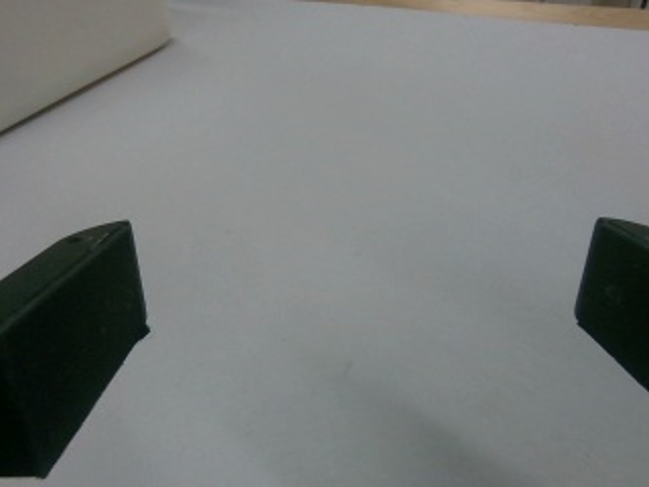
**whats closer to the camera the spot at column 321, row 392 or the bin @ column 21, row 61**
the spot at column 321, row 392

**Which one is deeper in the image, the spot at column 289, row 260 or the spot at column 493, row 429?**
the spot at column 289, row 260

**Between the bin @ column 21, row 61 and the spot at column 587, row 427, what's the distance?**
42.7 cm

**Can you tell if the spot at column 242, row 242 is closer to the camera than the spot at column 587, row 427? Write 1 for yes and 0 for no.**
0

